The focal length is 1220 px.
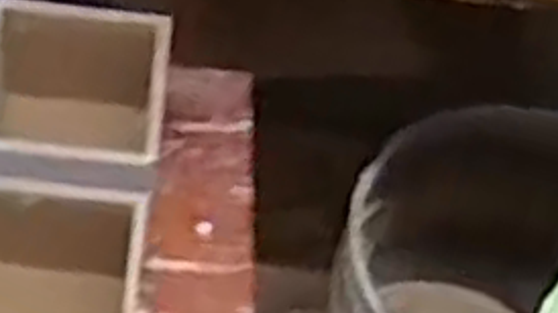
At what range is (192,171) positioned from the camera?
0.845 m

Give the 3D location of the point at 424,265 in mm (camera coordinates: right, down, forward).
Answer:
(158, 118, 1380)

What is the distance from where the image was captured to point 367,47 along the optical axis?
54.53 inches

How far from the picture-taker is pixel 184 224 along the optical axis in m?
0.817

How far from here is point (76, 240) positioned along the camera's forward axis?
78.0 cm

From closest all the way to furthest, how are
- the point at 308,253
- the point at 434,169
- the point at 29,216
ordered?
the point at 29,216, the point at 434,169, the point at 308,253

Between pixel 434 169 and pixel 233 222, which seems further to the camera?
pixel 434 169

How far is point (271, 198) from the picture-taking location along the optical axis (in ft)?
4.328

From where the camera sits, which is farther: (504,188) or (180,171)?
(504,188)

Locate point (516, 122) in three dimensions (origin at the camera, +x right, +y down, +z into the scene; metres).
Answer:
(0.224, -0.033, 1.196)

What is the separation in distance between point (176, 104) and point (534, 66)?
2.125 ft

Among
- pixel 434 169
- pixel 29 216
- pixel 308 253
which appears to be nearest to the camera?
pixel 29 216

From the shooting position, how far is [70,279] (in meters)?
0.782

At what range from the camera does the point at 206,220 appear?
818 millimetres

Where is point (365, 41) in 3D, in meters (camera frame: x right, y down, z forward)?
(0.096, -0.128, 1.373)

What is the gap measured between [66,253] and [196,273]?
0.280ft

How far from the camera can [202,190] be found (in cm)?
82.9

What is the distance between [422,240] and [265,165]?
188mm

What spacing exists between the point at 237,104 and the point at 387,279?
1.826ft

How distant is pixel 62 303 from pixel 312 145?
56.0 cm

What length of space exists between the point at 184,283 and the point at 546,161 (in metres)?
0.561

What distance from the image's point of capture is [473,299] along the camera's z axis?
1.382 m

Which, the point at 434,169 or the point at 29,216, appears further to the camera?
the point at 434,169
